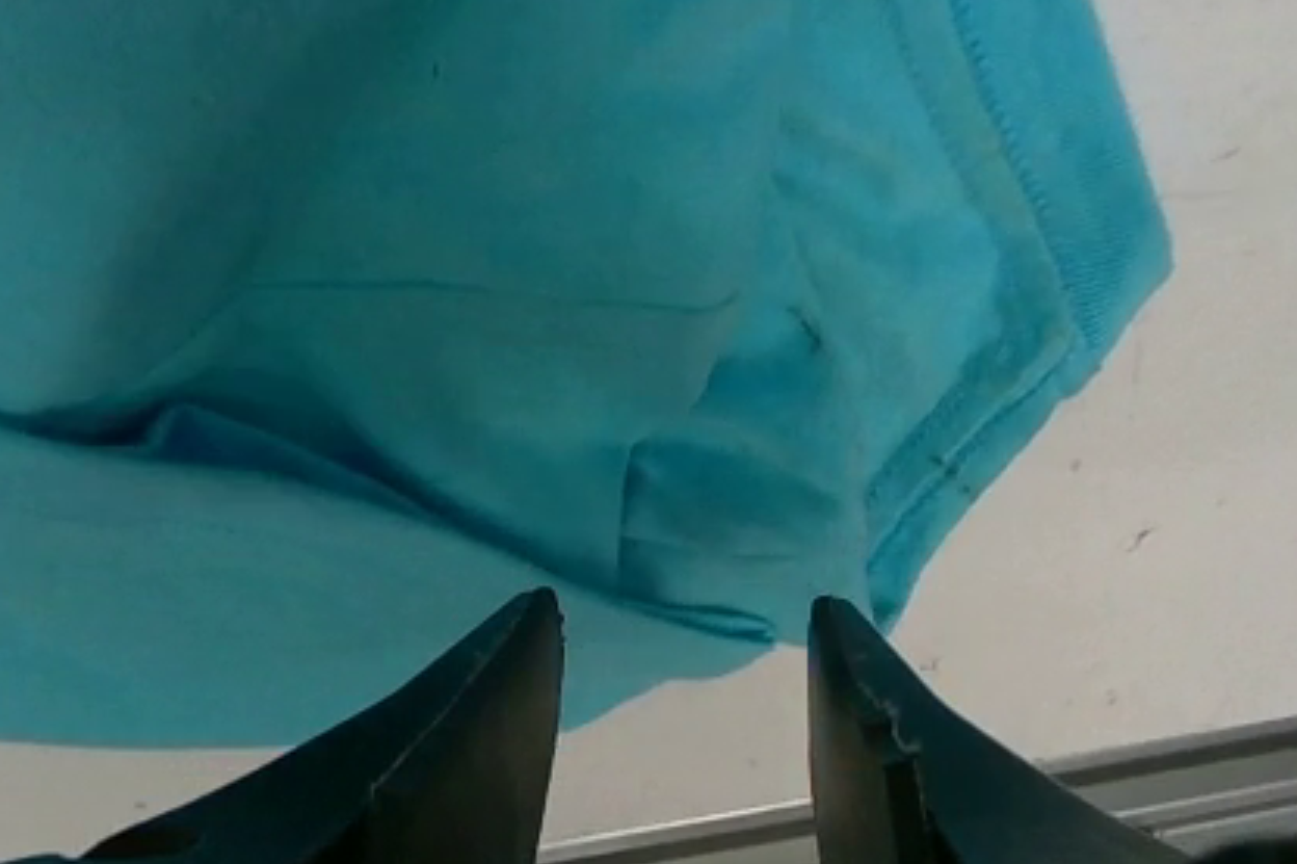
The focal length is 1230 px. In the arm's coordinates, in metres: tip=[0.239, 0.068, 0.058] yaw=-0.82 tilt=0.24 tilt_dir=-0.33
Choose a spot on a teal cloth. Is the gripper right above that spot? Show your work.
Teal cloth: pixel (347, 182)
Spot straight below the gripper: (641, 449)
Gap right in the image ≈ -0.031 m
Gap up in the image ≈ 0.046 m
Image right, in the arm's axes = (cos(yaw), sin(yaw)) = (cos(-0.82), sin(-0.82)) = (0.682, -0.731)
Image up, in the arm's axes = (-sin(yaw), cos(yaw)) = (0.731, 0.682)
Move = gap right × image right + gap up × image up = -0.031 × (0.682, -0.731) + 0.046 × (0.731, 0.682) = (0.012, 0.054) m
Goal = tip + move = (0.239, 0.068) + (0.012, 0.054) = (0.251, 0.122) m
Length of the move = √(0.012² + 0.054²) = 0.055 m
Lined up (within 0.02 m)? 0.055 ≥ 0.02, so no
